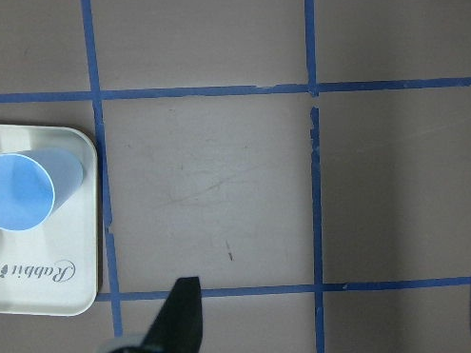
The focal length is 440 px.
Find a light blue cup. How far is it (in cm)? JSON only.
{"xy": [33, 181], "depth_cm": 48.7}
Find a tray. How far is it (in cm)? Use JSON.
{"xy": [48, 277], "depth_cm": 51.6}
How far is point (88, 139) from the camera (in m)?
0.490
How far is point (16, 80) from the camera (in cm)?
48.4
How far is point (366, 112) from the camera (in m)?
0.502
